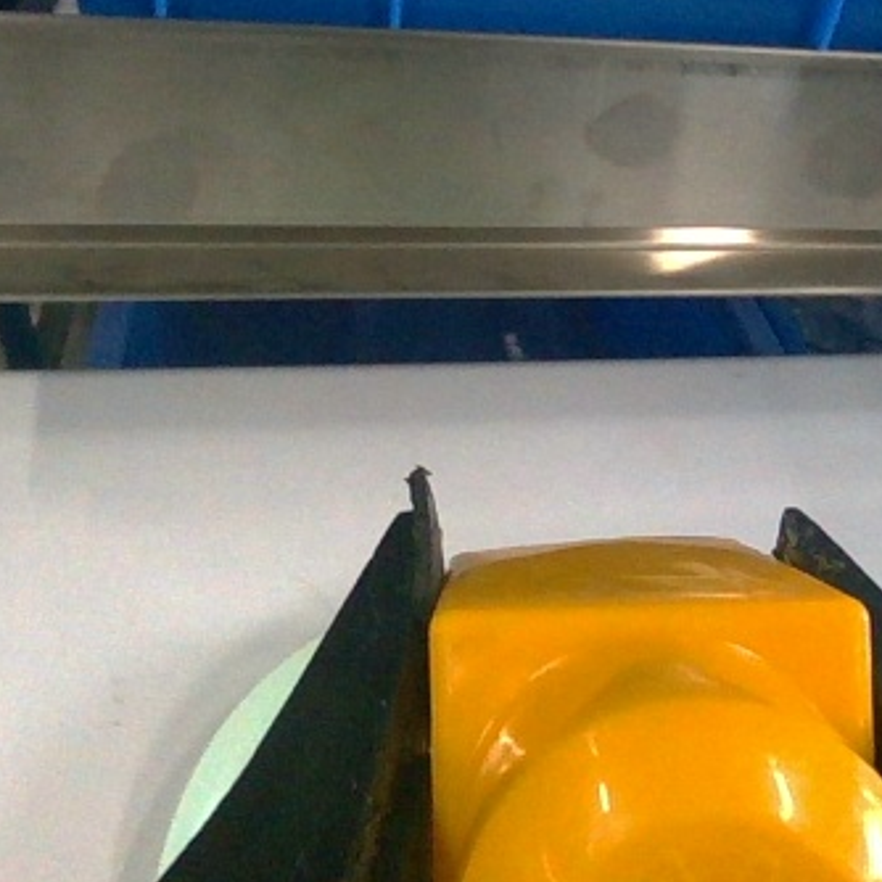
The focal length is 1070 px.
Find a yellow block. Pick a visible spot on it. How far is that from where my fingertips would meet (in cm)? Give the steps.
Where the fingertips would meet: at (599, 557), depth ≈ 10.0 cm
Yellow block: at (650, 703), depth ≈ 6.6 cm
Ahead = object depth − fingertip depth = 6.6 − 10.0 = -3.4 cm
Right of the fingertips ≈ 0.0 cm
Down from the fingertips ≈ 0.1 cm
Straight-line distance = √(ahead² + right² + down²) = √((-3.4)² + 0.0² + 0.1²) = 3.4 cm
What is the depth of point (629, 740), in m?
0.06
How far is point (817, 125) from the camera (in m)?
0.35
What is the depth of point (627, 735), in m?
0.06
